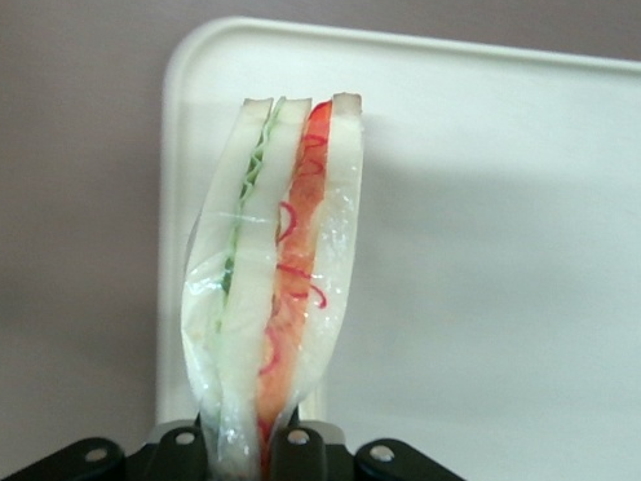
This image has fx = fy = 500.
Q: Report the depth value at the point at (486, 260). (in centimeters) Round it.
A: Roughly 26 centimeters
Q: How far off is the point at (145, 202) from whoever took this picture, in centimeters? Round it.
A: Roughly 25 centimeters
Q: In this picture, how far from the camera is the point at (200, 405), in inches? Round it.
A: Roughly 5 inches
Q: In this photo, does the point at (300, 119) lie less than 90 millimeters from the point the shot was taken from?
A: Nope
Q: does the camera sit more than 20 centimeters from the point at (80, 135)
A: Yep
